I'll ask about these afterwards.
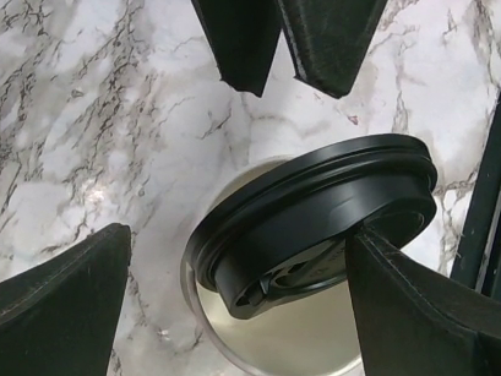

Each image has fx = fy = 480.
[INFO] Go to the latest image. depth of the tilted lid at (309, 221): 13.1 cm
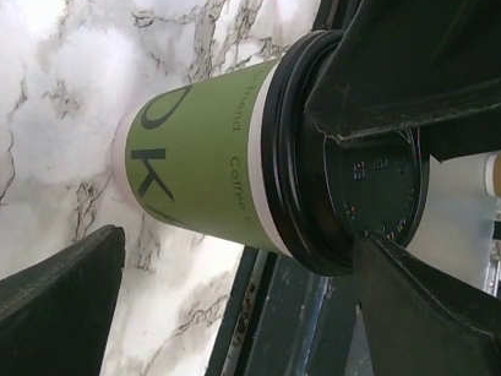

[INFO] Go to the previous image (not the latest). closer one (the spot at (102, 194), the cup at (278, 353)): The cup at (278, 353)
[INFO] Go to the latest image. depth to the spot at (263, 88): 15.4 cm
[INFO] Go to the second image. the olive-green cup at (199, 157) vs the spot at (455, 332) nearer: The spot at (455, 332)
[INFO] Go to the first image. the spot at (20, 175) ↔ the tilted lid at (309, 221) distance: 19.8 cm
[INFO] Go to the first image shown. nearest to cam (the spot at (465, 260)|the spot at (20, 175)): The spot at (20, 175)
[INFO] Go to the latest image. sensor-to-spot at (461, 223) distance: 62.2 cm
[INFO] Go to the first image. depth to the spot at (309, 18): 10.7 cm
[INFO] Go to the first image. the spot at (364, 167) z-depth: 13.3 cm
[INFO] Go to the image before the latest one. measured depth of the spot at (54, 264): 11.1 cm
